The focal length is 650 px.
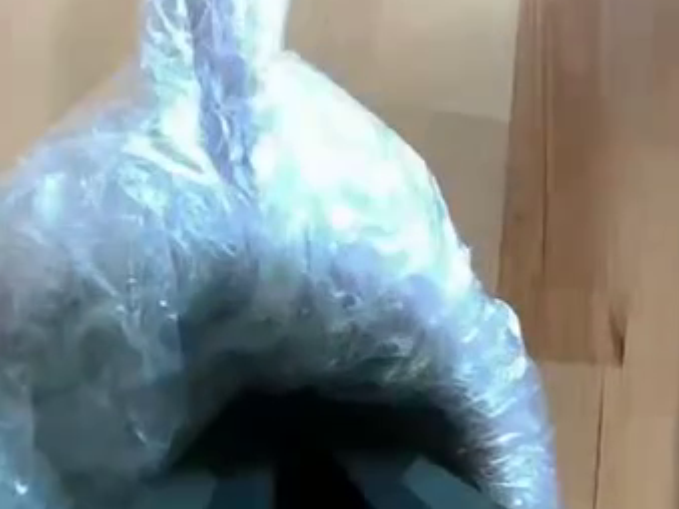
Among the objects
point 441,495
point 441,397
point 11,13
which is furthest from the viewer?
point 11,13

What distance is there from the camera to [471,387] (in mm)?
95

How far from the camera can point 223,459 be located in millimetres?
70

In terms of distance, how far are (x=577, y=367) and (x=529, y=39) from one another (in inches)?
3.37

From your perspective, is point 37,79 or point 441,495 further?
point 37,79

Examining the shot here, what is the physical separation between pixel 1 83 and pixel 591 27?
0.490ft

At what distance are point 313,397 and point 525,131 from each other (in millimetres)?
113

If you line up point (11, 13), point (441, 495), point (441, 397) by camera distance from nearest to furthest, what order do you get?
1. point (441, 495)
2. point (441, 397)
3. point (11, 13)

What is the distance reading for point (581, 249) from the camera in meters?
0.181

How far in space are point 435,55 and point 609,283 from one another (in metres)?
0.075

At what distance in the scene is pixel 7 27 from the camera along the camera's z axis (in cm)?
14.0

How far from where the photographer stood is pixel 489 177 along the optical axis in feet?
0.570

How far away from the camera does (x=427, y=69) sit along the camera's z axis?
17.0 cm

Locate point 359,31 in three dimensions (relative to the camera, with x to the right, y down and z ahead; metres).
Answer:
(0.004, -0.054, 0.165)

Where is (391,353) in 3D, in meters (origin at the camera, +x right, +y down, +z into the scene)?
(0.007, 0.014, 0.091)

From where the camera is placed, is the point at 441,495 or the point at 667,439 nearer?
the point at 441,495

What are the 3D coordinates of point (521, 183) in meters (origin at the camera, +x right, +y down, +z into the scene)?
(0.045, -0.018, 0.176)

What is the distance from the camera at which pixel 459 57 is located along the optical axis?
172 mm

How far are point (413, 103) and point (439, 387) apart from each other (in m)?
0.094

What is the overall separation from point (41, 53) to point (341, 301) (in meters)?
0.101

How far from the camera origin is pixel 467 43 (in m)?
0.173

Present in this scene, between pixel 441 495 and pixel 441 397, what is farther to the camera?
pixel 441 397

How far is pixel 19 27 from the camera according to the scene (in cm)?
14.0
